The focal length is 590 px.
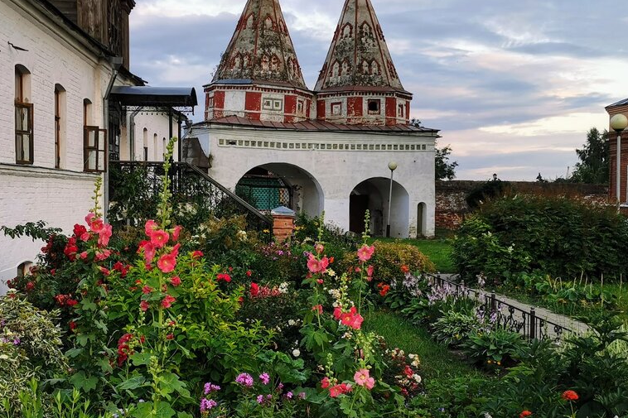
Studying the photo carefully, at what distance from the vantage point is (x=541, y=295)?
34.4 ft

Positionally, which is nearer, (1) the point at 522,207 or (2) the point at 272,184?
(1) the point at 522,207

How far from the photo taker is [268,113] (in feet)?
83.8

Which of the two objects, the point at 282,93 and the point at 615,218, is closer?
the point at 615,218

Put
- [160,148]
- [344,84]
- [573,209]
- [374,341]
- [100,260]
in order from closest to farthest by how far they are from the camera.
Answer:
[100,260] < [374,341] < [573,209] < [160,148] < [344,84]

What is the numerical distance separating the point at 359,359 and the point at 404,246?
772 cm

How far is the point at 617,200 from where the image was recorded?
13688 millimetres

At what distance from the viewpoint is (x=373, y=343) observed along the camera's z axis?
193 inches

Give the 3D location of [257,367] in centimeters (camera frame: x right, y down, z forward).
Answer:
(-42, 117, 447)

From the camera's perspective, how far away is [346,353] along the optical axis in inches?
165

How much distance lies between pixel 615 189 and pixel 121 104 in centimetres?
1626

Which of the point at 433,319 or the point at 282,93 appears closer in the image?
the point at 433,319

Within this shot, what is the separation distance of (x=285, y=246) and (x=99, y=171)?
14.9 ft

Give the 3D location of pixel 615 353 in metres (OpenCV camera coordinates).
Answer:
(2.46, 1.17, 4.83)

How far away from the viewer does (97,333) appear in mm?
4048

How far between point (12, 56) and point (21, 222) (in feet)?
7.75

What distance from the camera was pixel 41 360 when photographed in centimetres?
404

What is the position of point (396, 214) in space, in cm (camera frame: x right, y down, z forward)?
(385, 25, 2762)

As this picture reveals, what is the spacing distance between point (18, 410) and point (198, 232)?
6534 mm

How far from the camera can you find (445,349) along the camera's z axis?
707 cm

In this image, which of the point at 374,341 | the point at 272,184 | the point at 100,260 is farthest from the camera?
the point at 272,184

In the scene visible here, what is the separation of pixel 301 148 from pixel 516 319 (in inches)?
681

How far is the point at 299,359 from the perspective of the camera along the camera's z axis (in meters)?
4.92
